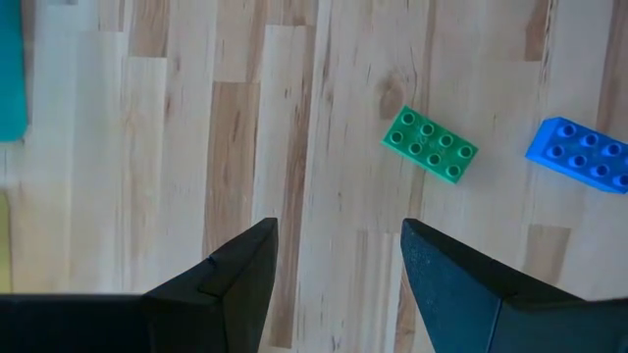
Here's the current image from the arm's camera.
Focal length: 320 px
(1) Along the gripper's pointing direction, how far is the fingertip plane from the green block near <417, 137>, in cm?
Solution: 13.8 cm along the approach axis.
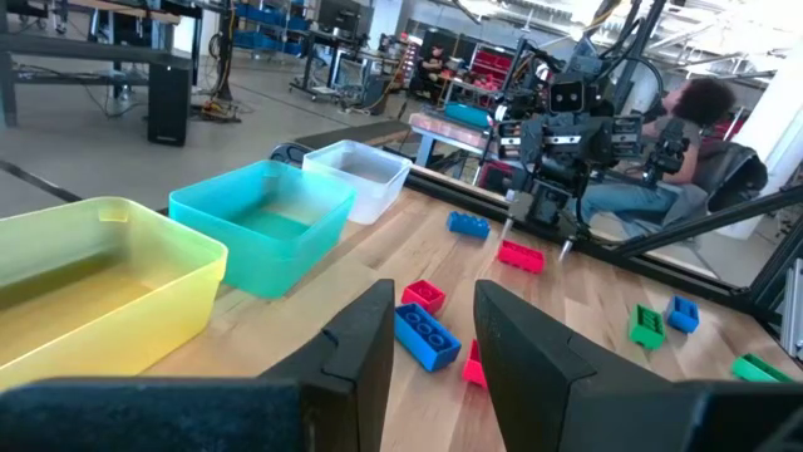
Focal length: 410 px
(2) Along the gripper's pointing direction, how far is the fingertip plane from the yellow bin near <113, 271>, in cm?
Solution: 20.5 cm along the approach axis.
